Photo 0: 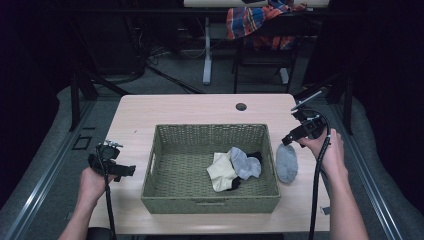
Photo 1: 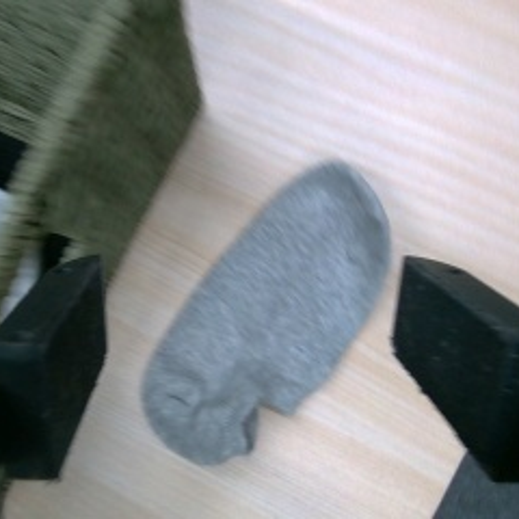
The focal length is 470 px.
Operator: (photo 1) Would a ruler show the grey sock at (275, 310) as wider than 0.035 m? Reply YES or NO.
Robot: YES
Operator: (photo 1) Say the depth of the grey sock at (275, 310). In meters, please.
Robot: 0.235
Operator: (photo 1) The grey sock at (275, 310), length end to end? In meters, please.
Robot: 0.157
